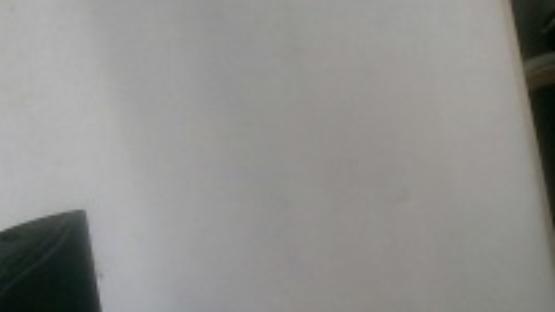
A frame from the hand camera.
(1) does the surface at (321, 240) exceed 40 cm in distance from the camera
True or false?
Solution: false
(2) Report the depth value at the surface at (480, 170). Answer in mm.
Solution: 261 mm
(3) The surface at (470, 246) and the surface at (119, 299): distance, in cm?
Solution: 18.1 cm
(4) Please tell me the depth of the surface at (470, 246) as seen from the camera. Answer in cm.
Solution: 26.9 cm
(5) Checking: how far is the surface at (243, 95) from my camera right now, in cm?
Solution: 27.3 cm
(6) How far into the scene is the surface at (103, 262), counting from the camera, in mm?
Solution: 305 mm
